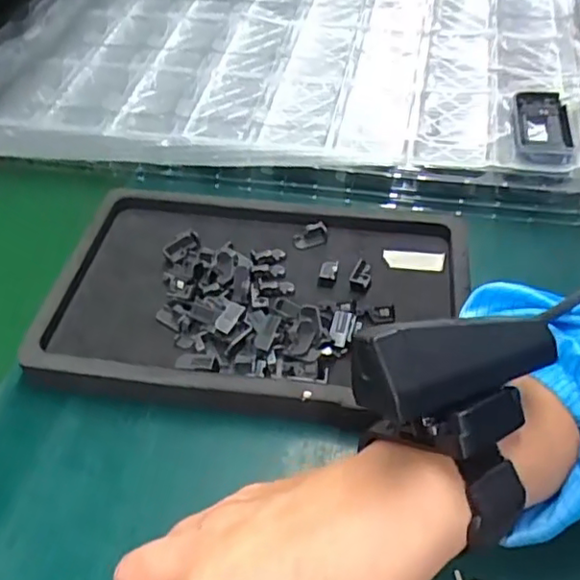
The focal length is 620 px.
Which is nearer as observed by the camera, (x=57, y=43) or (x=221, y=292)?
(x=221, y=292)

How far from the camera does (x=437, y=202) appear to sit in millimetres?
441

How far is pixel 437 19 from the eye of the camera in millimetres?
567

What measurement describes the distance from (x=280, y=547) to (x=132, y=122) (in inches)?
13.86

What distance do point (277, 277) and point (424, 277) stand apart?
0.094 meters

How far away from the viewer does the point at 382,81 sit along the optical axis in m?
0.499

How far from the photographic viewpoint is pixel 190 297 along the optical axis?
0.359m

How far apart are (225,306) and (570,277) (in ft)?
0.829

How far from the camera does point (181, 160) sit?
45.4 cm

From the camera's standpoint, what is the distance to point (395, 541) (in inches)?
8.12

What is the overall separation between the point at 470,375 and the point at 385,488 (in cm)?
5.0

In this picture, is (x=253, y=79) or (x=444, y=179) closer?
(x=444, y=179)

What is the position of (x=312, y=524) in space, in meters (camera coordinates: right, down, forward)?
(0.008, 0.081, 0.213)

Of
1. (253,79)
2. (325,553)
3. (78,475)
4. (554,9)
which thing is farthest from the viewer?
(554,9)

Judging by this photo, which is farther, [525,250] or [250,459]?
[525,250]

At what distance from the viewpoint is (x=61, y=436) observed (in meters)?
0.327

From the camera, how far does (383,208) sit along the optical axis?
0.449 m

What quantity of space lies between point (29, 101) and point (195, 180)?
0.506 feet

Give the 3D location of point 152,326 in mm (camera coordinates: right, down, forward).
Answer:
(-81, 21, 364)

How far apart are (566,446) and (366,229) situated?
21.0 centimetres

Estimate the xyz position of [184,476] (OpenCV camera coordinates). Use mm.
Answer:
(-55, 97, 320)

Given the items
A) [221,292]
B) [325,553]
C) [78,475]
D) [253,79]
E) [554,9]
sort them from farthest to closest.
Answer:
[554,9] → [253,79] → [221,292] → [78,475] → [325,553]

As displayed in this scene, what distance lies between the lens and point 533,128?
45.2 centimetres
